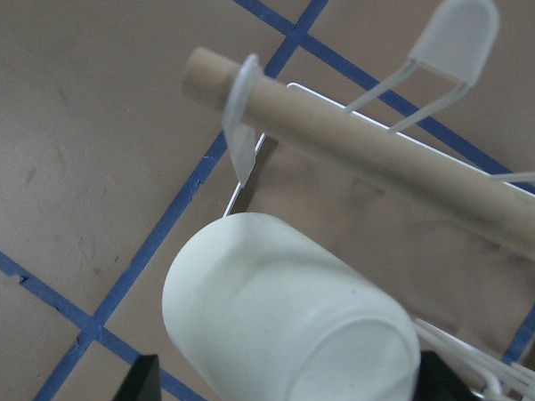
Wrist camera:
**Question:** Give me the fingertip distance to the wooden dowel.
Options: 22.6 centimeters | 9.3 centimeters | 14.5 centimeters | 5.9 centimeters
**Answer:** 9.3 centimeters

